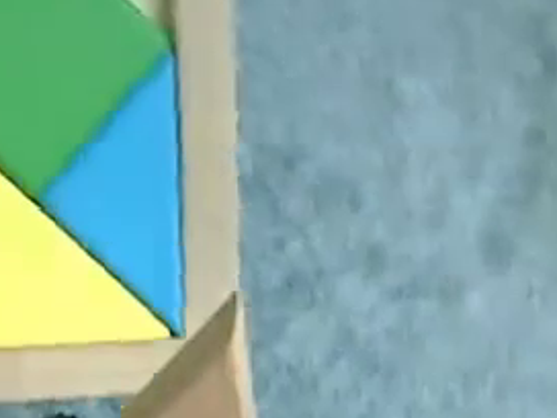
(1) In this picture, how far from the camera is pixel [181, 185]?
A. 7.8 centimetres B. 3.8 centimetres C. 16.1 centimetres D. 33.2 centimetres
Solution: C. 16.1 centimetres
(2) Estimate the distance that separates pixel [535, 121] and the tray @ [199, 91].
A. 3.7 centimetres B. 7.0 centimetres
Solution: B. 7.0 centimetres
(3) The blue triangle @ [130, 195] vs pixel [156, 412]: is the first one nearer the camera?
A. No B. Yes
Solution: A. No
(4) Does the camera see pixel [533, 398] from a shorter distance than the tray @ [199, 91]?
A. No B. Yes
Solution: A. No
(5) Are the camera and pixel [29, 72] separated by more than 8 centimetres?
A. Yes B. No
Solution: A. Yes
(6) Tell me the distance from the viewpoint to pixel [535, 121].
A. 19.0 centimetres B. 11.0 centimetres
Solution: A. 19.0 centimetres
